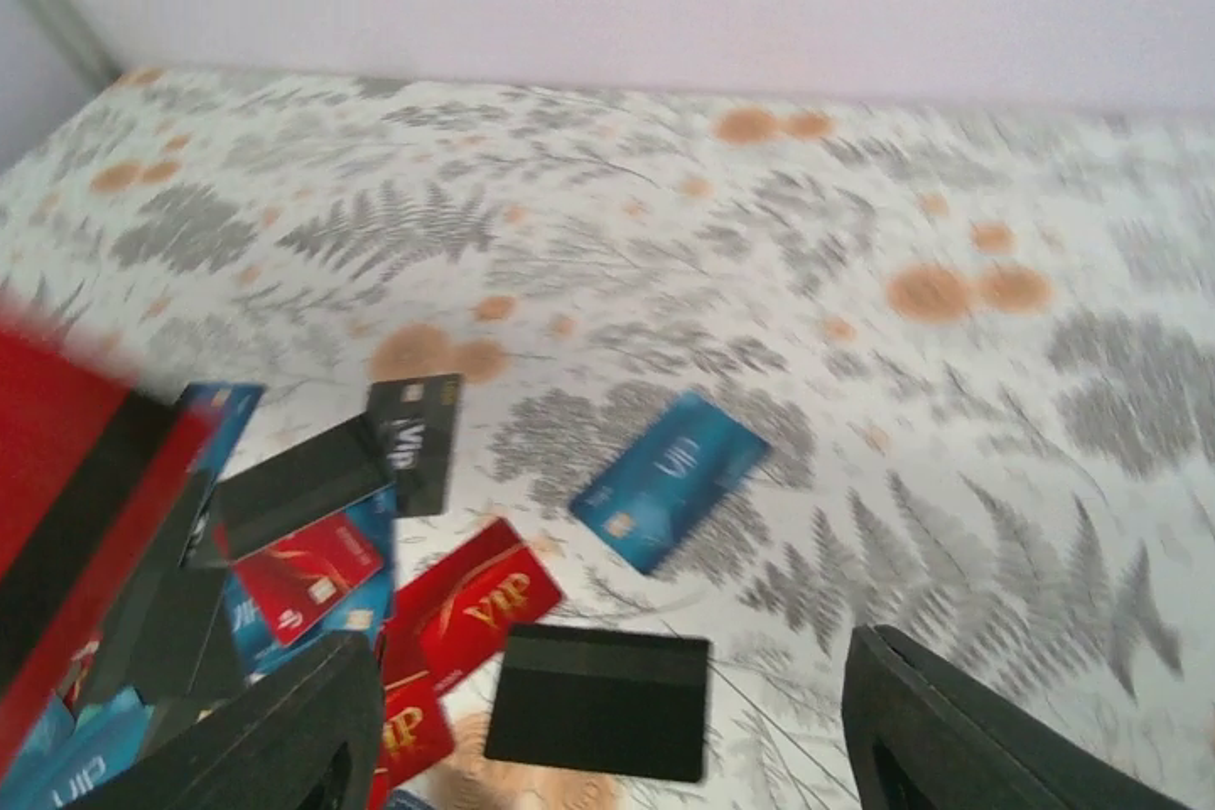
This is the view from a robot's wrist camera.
With respect to the picture, does the blue VIP card at (694, 454) head down or up to reach the black card at (599, 701)? Return JSON. Answer: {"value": "down"}
in the image, relative to the black card at (599, 701), is the red card at (316, 564) left or right? Return JSON. Answer: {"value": "left"}
To end up at the red card at (316, 564), should the blue VIP card at (694, 454) be nudged left or right? Return JSON. Answer: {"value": "left"}
Would the red card at (316, 564) be too wide to fit between fingers spread 0.035 metres apart? Return JSON. Answer: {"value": true}
in the photo, does the red card at (316, 564) have to go down or up to get to the black card at (599, 701)? Return JSON. Answer: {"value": "down"}
